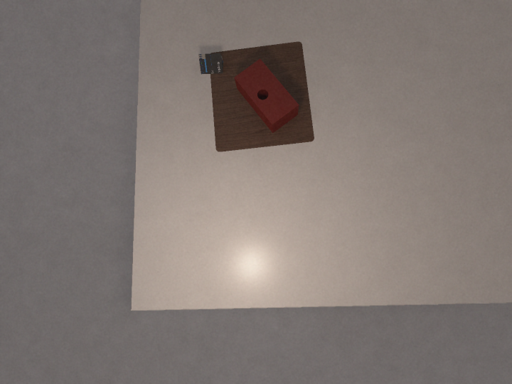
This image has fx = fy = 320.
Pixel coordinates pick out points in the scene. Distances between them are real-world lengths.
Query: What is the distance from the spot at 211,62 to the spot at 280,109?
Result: about 25.3 centimetres
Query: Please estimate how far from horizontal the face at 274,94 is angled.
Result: about 0°
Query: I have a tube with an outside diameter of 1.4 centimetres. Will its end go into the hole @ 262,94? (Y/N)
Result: Y
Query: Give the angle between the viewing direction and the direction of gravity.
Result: about 10°
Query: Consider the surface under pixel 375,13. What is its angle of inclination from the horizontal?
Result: about 0°
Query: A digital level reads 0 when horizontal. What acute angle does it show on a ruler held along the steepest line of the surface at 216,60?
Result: about 44°
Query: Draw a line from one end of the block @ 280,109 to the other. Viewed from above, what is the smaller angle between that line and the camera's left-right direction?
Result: about 53°
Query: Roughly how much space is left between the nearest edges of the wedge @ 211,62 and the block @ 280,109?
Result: about 6.4 centimetres
